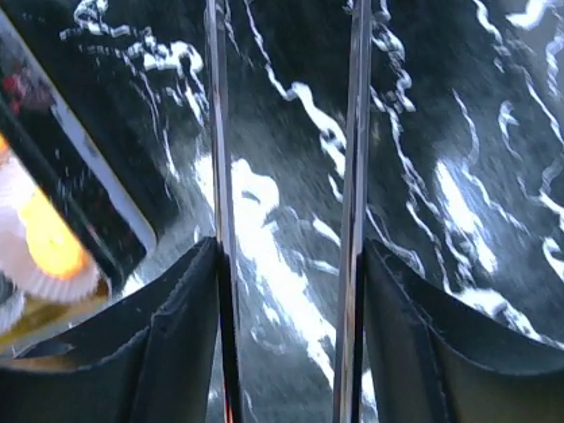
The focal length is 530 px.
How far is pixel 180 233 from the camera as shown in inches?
12.17

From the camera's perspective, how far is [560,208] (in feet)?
0.86

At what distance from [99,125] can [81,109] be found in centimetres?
1.3

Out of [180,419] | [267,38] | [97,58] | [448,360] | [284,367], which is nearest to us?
[448,360]

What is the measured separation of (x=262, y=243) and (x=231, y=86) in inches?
3.51

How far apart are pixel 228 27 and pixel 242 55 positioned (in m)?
0.01

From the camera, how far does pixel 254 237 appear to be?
30.1 centimetres

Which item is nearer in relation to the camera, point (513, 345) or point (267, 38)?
point (513, 345)

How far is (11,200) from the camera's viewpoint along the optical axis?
0.969ft

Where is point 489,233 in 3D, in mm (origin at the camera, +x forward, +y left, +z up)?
(275, -109, -12)

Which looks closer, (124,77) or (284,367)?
(124,77)

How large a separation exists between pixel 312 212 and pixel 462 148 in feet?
0.28

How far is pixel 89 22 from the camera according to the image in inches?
10.61

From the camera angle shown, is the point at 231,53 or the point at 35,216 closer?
the point at 231,53

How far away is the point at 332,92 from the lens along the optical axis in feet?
0.86

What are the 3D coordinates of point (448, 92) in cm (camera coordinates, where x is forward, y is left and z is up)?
(25.1, -8.1, 5.8)

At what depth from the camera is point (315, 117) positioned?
0.27 m

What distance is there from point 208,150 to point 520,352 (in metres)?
0.23

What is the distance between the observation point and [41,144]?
0.842 feet

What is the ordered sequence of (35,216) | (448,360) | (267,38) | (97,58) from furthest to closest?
(35,216)
(97,58)
(267,38)
(448,360)

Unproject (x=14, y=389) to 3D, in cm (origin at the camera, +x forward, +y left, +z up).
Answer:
(4.5, 2.2, -1.5)

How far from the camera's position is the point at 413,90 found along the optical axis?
0.25 m

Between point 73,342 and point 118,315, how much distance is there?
0.01 m
